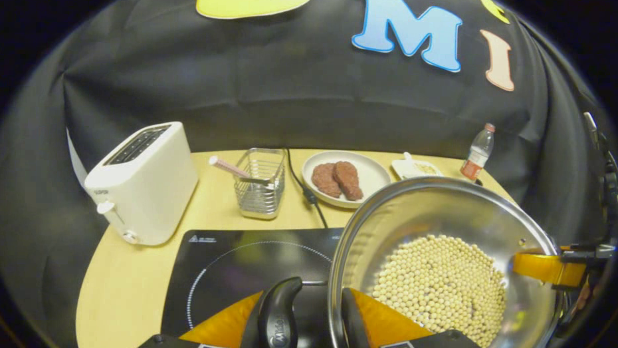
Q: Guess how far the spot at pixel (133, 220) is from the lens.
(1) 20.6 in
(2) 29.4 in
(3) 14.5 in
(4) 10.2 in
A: 4
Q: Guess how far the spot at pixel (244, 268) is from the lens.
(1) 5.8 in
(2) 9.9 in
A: 2
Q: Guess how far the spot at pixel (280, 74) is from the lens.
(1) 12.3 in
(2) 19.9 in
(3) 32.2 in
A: 2
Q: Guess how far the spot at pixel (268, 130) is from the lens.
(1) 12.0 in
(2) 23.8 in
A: 2
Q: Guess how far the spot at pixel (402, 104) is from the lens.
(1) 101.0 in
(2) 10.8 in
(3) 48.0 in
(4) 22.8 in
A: 4
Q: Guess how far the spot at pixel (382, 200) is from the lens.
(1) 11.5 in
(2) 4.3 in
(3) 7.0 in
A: 3
